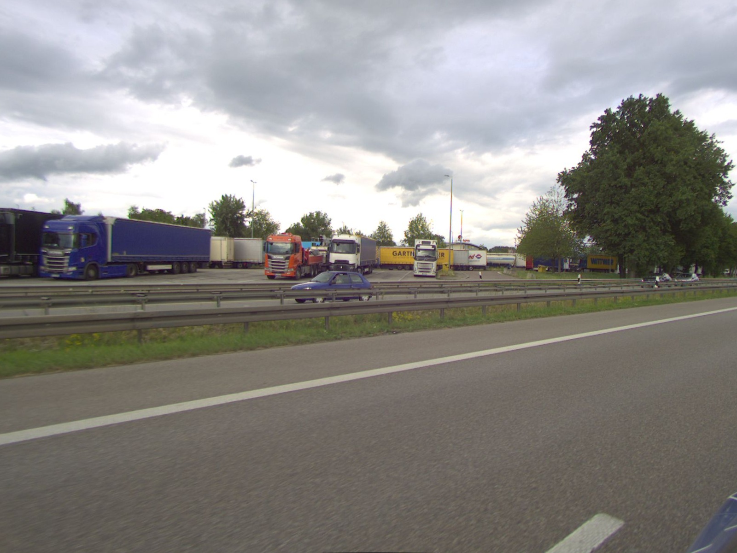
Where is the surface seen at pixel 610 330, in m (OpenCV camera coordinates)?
(6.16, 1.32, 11.54)

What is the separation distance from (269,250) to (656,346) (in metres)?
30.1

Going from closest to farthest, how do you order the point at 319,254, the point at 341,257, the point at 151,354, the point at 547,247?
the point at 151,354 → the point at 341,257 → the point at 319,254 → the point at 547,247

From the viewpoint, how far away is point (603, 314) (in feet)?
52.7

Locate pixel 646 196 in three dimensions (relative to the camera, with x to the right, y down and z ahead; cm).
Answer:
(3374, -938, 5480)

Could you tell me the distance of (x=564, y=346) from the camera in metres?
8.94

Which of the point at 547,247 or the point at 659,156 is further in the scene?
the point at 547,247

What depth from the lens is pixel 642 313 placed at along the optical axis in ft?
53.6

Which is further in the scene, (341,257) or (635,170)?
(635,170)

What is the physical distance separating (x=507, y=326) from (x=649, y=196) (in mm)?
52705

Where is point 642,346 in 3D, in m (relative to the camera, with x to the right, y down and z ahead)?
(5.51, 1.35, 9.09)

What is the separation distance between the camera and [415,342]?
9.49m

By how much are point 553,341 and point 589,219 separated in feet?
196

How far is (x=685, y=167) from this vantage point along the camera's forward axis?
5218 cm

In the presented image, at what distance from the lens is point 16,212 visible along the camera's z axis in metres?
27.6

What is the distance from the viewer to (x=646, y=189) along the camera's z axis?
55.0 meters

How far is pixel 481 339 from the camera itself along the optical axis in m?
9.86

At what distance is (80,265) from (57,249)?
1.54m

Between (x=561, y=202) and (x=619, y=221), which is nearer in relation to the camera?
(x=619, y=221)

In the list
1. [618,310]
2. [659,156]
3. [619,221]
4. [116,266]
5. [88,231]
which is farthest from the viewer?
[619,221]

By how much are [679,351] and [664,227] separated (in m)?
62.9

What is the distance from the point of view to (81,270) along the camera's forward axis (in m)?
27.9

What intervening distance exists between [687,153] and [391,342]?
5930cm
